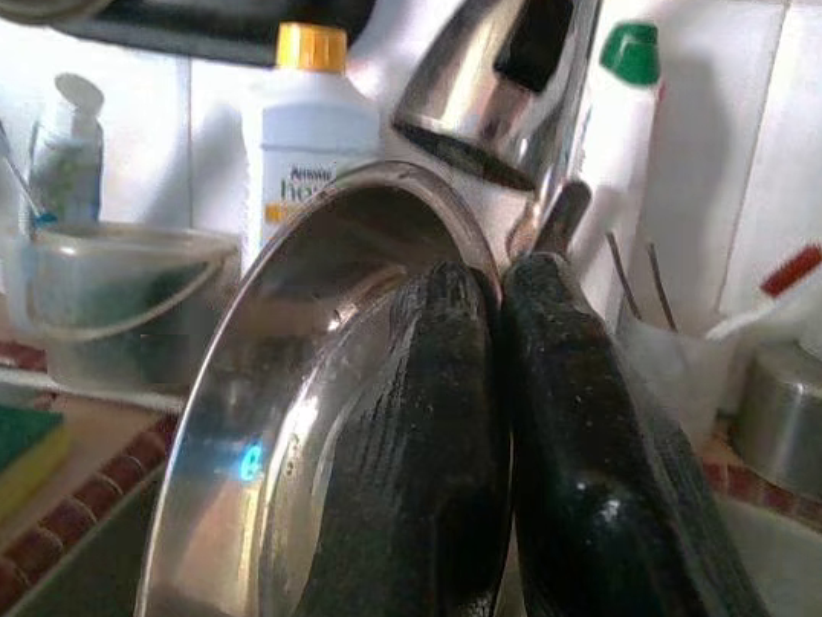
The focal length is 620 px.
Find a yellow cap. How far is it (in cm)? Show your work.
Location: (306, 46)
Endpoints: (278, 44), (345, 51)
Span in pixels = sqrt((345 - 278)**2 + (51 - 44)**2) = 67 px
Actual span ~ 3.8 cm
Depth = focal length * actual span / span in pixels = 620 * 3.8 / 67 = 35.2 cm
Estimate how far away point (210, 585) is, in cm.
18.1
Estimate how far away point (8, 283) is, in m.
0.428
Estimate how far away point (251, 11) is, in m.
0.372
